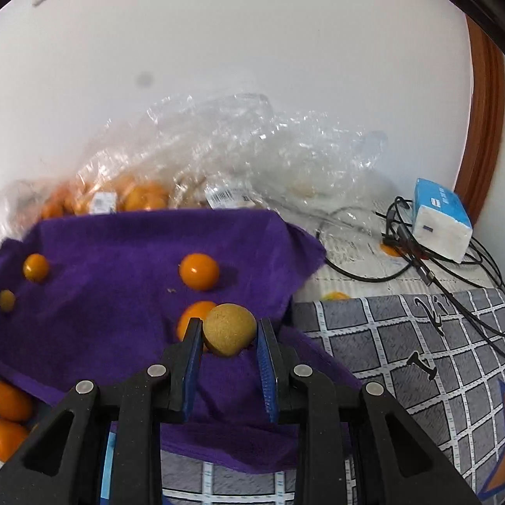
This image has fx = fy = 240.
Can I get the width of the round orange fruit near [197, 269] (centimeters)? Around 3 centimeters across.
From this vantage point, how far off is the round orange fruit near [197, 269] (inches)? The camera is 8 inches from the round orange fruit near [197, 269].
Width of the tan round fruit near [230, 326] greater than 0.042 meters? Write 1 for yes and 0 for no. 0
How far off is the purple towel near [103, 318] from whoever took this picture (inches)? 7 inches.
